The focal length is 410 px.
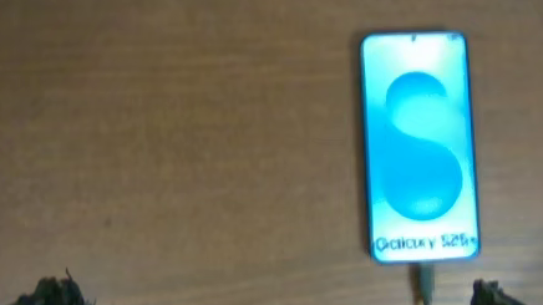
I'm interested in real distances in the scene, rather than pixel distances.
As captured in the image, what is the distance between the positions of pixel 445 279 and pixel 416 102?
125mm

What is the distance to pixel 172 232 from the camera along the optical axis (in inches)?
10.99

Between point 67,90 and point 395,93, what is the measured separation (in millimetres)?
227

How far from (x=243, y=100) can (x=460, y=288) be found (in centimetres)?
20.2

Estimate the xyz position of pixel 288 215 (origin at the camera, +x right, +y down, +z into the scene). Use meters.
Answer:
(0.012, 0.044, 0.280)

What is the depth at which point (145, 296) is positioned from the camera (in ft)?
0.905

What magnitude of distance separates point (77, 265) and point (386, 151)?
225 mm

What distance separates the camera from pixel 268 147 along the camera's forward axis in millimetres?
284

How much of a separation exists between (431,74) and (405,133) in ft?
0.150

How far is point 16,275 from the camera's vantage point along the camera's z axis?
10.90 inches

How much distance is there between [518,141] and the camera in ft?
0.931

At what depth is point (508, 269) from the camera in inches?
10.91

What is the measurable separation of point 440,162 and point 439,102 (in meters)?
0.041

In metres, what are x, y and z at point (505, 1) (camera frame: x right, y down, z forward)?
(0.172, -0.111, 0.292)

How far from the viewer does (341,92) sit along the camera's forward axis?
0.940 ft

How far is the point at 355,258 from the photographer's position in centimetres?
27.8

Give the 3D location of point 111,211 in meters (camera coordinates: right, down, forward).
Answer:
(-0.110, 0.040, 0.280)

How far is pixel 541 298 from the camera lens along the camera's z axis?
275 millimetres
